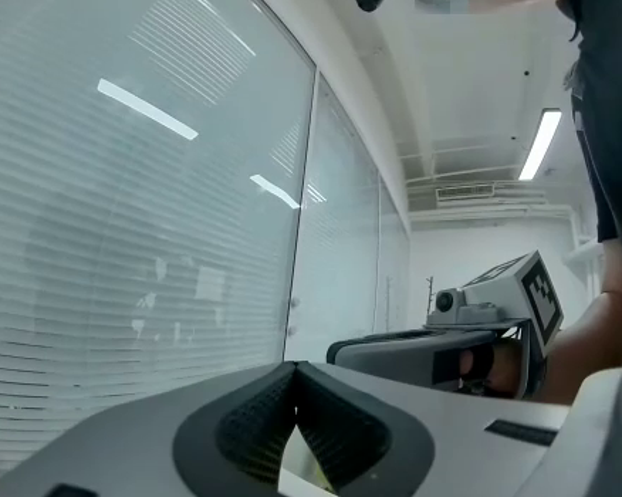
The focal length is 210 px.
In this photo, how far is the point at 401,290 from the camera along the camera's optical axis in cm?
214.5

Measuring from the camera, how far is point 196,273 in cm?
45.0

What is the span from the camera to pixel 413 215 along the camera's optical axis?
3.214 m

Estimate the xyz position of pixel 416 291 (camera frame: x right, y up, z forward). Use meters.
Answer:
(1.603, -0.642, 3.049)

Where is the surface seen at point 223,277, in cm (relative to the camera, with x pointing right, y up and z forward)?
(-21.9, -7.3, 50.8)

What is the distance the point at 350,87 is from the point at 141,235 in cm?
158.6

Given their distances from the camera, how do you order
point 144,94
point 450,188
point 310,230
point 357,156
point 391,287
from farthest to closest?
point 450,188 > point 391,287 > point 357,156 > point 310,230 > point 144,94

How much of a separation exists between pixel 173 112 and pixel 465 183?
12.207 feet

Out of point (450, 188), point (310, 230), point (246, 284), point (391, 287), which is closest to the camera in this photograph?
point (246, 284)

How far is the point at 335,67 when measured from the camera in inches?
44.47

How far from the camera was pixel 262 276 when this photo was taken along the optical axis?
60.9cm

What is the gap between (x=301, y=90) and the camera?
0.828 metres

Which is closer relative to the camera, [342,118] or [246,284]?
[246,284]

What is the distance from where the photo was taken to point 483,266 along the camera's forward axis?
8.881ft

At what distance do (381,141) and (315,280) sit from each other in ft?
5.528

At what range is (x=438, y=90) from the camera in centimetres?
188.5

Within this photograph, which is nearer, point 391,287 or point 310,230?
point 310,230

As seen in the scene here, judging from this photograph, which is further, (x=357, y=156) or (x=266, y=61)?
(x=357, y=156)

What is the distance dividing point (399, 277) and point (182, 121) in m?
2.163

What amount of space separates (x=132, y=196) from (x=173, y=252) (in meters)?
0.143

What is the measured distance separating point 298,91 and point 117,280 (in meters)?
0.944

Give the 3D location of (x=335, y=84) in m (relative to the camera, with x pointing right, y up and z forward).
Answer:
(0.162, 0.980, 1.111)

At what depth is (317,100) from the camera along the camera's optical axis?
92.0cm
